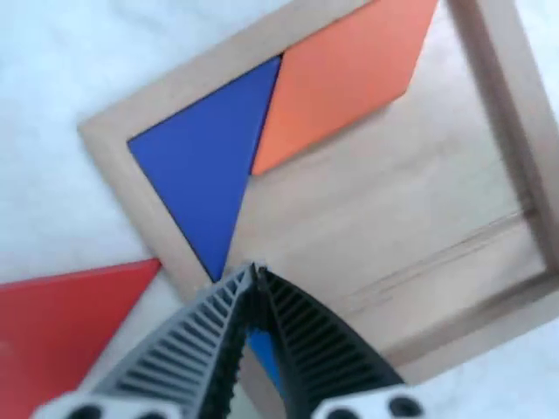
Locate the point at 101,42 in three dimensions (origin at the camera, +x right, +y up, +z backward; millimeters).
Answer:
(-50, 48, -112)

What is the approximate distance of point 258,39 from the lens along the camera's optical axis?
108 millimetres

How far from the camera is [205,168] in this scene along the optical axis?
0.11 meters

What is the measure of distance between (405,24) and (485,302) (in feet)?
0.30

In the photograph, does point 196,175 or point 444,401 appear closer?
point 196,175

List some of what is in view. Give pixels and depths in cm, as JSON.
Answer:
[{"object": "red triangle", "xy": [71, 324], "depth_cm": 12.5}, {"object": "orange parallelogram", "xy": [341, 78], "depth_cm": 10.8}, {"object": "large blue triangle", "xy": [205, 161], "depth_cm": 11.4}, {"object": "tray", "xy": [118, 161], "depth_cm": 11.4}]

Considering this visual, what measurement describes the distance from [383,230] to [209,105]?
66 millimetres

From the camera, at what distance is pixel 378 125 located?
4.68 inches

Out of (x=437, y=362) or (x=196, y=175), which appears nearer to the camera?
(x=196, y=175)

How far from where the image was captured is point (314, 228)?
0.12m

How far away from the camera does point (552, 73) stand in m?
0.12

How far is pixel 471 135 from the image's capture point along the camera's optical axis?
120 mm

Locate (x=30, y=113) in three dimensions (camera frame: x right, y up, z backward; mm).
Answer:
(-73, 28, -116)

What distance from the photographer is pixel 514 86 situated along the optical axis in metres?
0.11

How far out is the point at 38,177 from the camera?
12.0cm

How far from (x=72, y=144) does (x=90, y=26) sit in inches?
1.33
